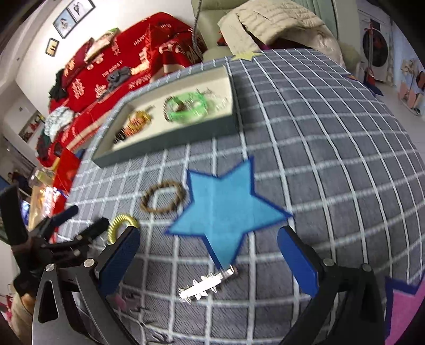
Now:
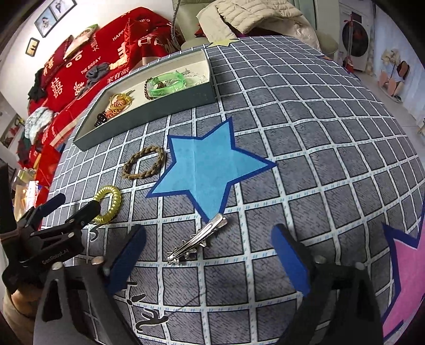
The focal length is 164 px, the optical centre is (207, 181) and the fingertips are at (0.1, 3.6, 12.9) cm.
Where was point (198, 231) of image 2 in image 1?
[210, 274]
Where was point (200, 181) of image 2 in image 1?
[216, 226]
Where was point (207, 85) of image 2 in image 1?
[229, 117]
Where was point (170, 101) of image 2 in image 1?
[189, 131]
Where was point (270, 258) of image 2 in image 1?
[272, 307]
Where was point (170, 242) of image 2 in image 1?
[184, 281]
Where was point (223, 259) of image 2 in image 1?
[230, 304]
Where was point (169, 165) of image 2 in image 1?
[187, 205]
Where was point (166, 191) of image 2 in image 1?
[183, 231]
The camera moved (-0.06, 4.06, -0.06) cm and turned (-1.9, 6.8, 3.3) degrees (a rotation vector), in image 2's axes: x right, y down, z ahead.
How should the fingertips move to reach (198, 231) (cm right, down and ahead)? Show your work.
In image 1: (210, 274)
Lens distortion: too large to triangulate
Estimated depth: about 13.5 cm
Right of the camera = (x - centre x) * depth / focal length = (198 - 207) * 13.5 / 164 = -0.7 cm
Down from the camera = (y - centre y) * depth / focal length = (231 - 181) * 13.5 / 164 = 4.1 cm
Offset = (right, down, depth) - fingertips = (-0.7, 4.1, 13.5) - (0.1, 3.6, 12.9) = (-0.8, 0.5, 0.6) cm
Between the fingers? yes
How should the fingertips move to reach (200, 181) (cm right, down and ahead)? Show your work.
In image 1: (216, 226)
Lens distortion: small
Corrected for the turn = (216, 226) rotated by (1.9, -6.8, -3.3) degrees = (199, 220)
Shift in y = 220 - 181 = 39 px
Pixels from centre = 220 - 181 = 39 px
Depth = (focal length * move down - pixels from centre * move ahead) / shift = (164 * 4.06 - 39 * (-0.06)) / 39 = (665.84 - (-2.34)) / 39 = 668.18 / 39 = 17.1 cm
Right of the camera = (x - centre x) * depth / focal length = (200 - 207) * 17.1 / 164 = -0.7 cm
Down from the camera = (y - centre y) * depth / focal length = (181 - 181) * 17.1 / 164 = 0.0 cm
Offset = (right, down, depth) - fingertips = (-0.7, 0.0, 17.1) - (0.1, 3.6, 12.9) = (-0.8, -3.6, 4.2) cm
Between the fingers? no
